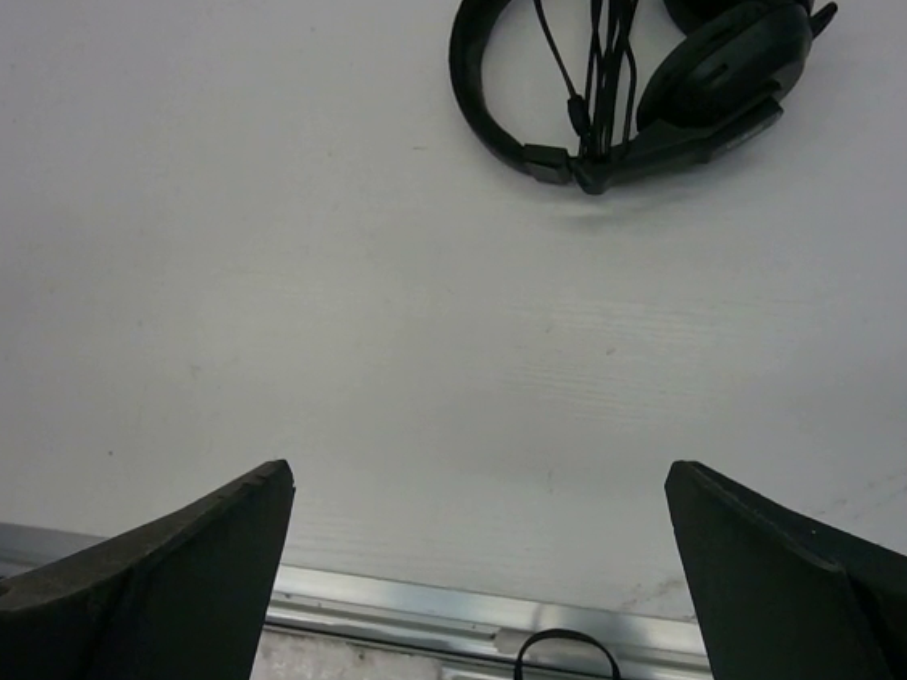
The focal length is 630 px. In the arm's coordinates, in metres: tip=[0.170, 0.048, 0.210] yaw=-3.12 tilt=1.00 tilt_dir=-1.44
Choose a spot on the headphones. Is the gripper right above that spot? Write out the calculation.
Headphones: at (711, 97)
Where the gripper would land: (547, 470)
Offset right in the image ≈ 0.092 m
Offset up in the image ≈ 0.185 m
Image right, in the arm's axes = (cos(yaw), sin(yaw)) = (cos(-3.12), sin(-3.12)) = (-1.000, -0.022)
Image up, in the arm's axes = (-sin(yaw), cos(yaw)) = (0.022, -1.000)
Move = offset right × image right + offset up × image up = 0.092 × (-1.000, -0.022) + 0.185 × (0.022, -1.000) = (-0.088, -0.187) m
Goal = tip + move = (0.170, 0.048) + (-0.088, -0.187) = (0.082, -0.139) m
Length of the move = √((-0.088)² + (-0.187)²) = 0.207 m
Lined up (within 0.02 m)? 0.207 ≥ 0.02, so no
